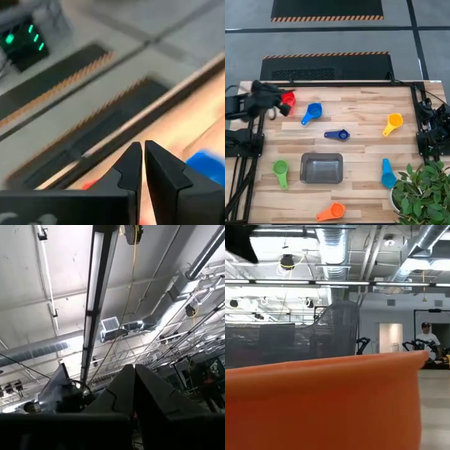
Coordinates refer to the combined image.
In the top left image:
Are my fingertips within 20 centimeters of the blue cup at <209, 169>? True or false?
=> false
